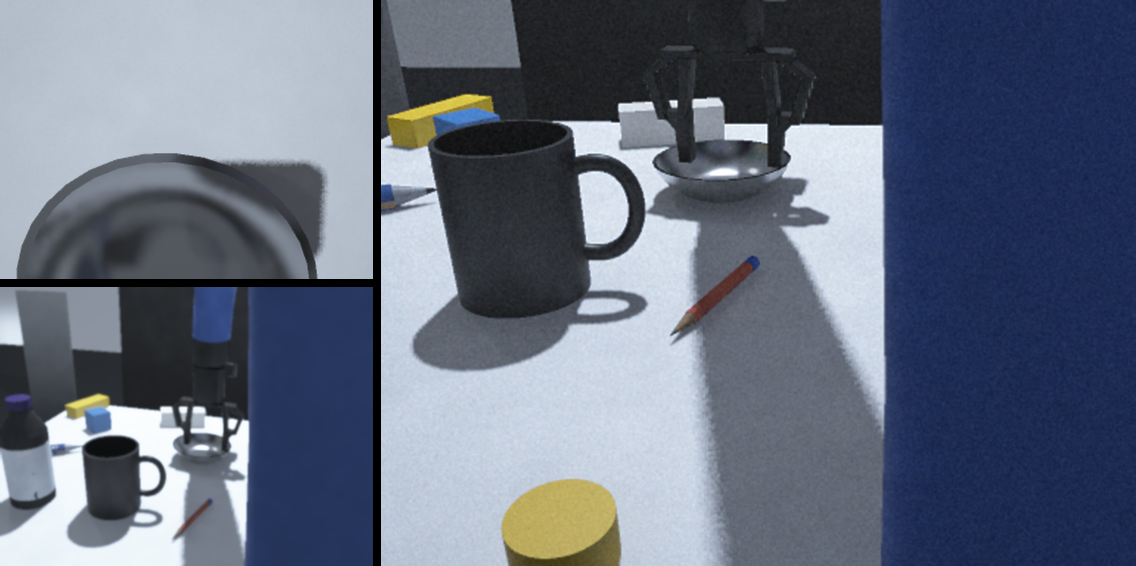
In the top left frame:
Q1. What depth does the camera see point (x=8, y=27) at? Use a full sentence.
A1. Point (x=8, y=27) lies at roughly 13.2 cm from the camera.

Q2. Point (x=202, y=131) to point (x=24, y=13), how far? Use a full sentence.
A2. In the real scene, point (x=202, y=131) and point (x=24, y=13) are separated by 7.5 cm, point to point.

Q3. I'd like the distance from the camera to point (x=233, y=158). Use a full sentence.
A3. The distance from the camera to point (x=233, y=158) is 13.4 cm.

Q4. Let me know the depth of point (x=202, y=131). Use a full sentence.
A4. From where the picture was taken, point (x=202, y=131) is about 13.3 cm away.

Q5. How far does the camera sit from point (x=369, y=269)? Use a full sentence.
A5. The distance between the lens and point (x=369, y=269) is 13.7 cm.

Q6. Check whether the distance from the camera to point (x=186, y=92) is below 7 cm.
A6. no

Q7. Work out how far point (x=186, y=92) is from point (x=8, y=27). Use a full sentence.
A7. Between point (x=186, y=92) and point (x=8, y=27), the distance is 6.7 cm.

